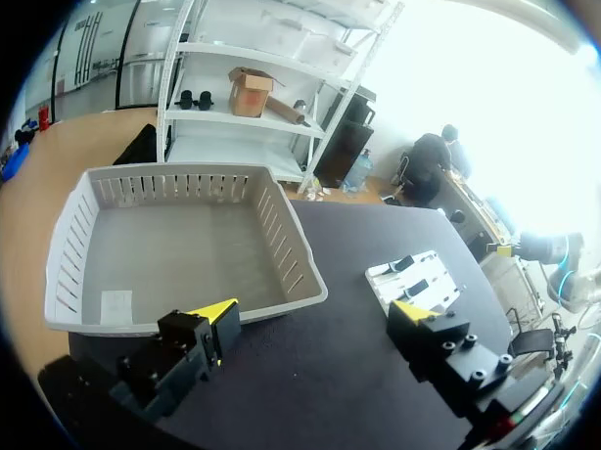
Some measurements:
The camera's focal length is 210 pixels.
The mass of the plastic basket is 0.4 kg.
Q1. Depth order question: does the point at x=469, y=197 come after the box at x=293, y=257 going away from the camera? True or false?
A1. true

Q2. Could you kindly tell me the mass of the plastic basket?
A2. The plastic basket has a mass of 0.4 kg.

Q3. Compare the point at x=240, y=201 with the point at x=288, y=143: which one is closer to the camera? Tell me briefly.
A3. The point at x=240, y=201 is closest.

Q4. Does the point at x=476, y=135 or the spot at x=420, y=272 sit farther from the camera? Tell me briefly.
A4. Probably the point at x=476, y=135.

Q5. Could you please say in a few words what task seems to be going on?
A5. Two-gripper tabletop handling of items

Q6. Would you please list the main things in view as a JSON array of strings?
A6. ["plastic basket", "dark table", "white plate with black pieces", "two grippers", "shelving unit", "cardboard box", "water jug", "person", "chair"]

Q7. How far off is the point at x=308, y=90 from whoever took this picture in inches? Tell me briefly.
A7. It's 58.3 inches away.

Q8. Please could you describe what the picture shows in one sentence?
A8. Two black grippers with yellow parts reach over a dark table holding an empty pale basket and a white plate with black pieces, with a white shelving unit and a person at a desk in the background.

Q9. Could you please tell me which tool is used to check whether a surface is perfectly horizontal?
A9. A spirit level

